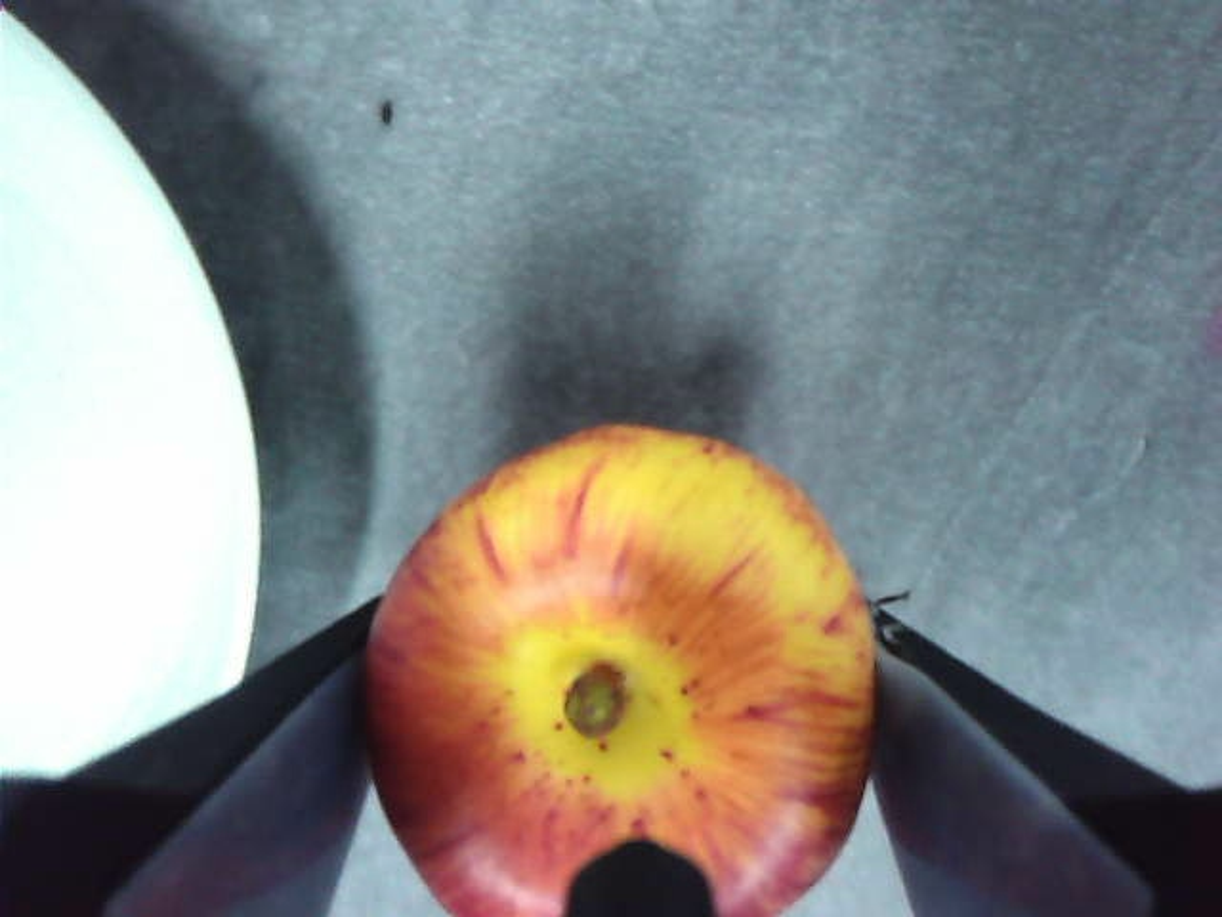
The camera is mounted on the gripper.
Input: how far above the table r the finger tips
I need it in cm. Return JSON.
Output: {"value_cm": 3.2}
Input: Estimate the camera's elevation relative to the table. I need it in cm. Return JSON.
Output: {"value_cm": 16.3}
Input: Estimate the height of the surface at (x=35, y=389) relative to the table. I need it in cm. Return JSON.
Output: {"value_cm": 0.0}
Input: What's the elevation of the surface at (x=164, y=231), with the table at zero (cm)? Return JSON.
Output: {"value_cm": 1.8}
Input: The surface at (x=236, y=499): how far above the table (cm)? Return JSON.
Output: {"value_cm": 1.9}
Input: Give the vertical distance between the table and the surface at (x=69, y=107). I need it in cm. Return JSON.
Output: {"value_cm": 1.8}
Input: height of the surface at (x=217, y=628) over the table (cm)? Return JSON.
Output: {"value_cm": 1.7}
